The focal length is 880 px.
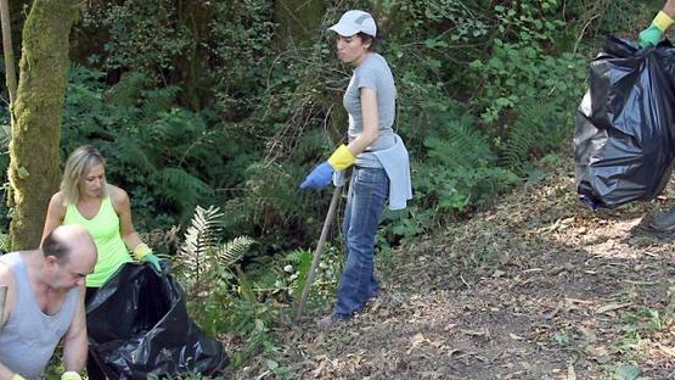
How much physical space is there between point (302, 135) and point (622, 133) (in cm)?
340

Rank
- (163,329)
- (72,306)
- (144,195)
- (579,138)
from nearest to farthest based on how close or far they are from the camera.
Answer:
(72,306)
(163,329)
(579,138)
(144,195)

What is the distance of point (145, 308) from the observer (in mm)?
4845

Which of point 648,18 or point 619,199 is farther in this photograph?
point 648,18

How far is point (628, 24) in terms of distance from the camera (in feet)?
32.2

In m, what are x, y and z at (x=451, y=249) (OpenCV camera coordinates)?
(0.79, 0.41, 6.08)

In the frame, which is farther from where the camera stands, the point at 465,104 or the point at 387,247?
the point at 465,104

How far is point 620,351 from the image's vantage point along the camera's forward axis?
161 inches

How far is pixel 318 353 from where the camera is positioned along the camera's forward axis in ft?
16.0

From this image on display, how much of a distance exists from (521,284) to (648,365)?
117 centimetres

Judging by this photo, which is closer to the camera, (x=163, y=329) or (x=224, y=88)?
(x=163, y=329)

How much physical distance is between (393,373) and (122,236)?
1.78 meters

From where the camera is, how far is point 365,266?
519 centimetres

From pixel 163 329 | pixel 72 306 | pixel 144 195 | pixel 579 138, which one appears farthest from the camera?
pixel 144 195

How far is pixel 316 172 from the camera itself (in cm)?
491

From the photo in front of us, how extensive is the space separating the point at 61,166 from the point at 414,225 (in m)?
3.10

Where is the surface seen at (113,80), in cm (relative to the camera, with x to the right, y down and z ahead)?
(-257, -125, 1043)

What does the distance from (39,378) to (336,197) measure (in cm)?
187

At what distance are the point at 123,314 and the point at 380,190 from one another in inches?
59.8

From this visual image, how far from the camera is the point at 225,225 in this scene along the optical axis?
7.79 metres

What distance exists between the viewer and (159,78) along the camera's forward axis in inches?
406

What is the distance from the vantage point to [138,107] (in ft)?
31.2

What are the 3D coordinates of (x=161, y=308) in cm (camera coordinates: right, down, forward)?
(-95, 64, 486)
